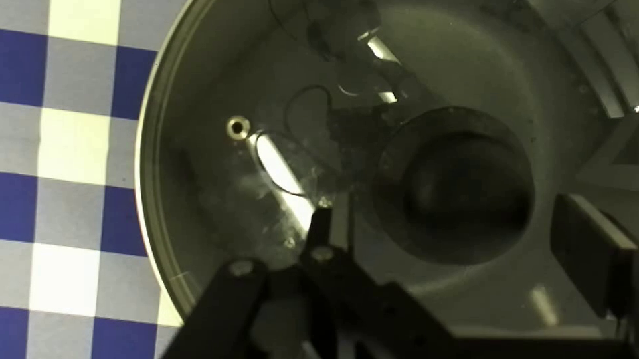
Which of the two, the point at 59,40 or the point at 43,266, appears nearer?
the point at 59,40

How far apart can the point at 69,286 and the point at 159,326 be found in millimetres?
62

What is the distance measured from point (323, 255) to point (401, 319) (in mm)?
33

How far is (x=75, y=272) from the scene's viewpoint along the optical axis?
33.2 centimetres

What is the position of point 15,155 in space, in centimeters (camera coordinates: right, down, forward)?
(-18.6, -1.5, 32.1)

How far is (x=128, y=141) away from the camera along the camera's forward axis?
0.316 meters

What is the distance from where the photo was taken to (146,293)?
33.3cm

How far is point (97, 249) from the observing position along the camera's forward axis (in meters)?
0.329

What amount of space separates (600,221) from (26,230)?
32.8 cm

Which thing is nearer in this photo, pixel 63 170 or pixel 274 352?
pixel 274 352

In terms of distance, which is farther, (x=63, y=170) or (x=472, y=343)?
(x=63, y=170)

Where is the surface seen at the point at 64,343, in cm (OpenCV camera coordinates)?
(-16.6, 10.8, 34.1)

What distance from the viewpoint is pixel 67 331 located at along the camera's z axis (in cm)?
34.0

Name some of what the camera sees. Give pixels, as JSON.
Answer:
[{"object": "glass lid", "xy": [255, 56]}]

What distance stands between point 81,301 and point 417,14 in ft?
0.914

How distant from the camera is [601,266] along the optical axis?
12.9 centimetres

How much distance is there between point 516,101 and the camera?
283mm

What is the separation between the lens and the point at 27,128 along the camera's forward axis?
1.043ft
